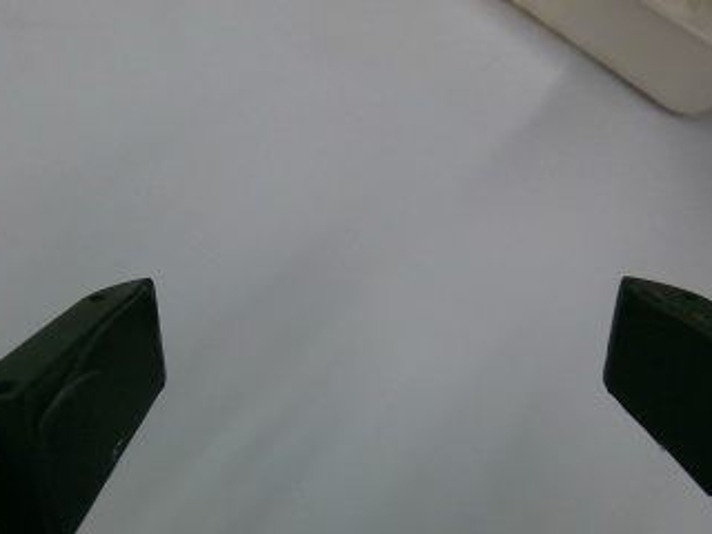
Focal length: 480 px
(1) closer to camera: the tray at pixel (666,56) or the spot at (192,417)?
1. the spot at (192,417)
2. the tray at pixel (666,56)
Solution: 1
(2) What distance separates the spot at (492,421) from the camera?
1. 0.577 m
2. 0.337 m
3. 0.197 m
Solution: 3
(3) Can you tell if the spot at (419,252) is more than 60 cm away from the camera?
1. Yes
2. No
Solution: 2
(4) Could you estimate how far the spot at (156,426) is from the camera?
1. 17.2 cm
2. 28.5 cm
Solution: 1
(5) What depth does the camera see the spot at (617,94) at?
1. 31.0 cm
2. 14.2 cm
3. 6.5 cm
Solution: 1
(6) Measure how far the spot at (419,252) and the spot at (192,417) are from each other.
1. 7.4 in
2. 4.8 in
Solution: 2
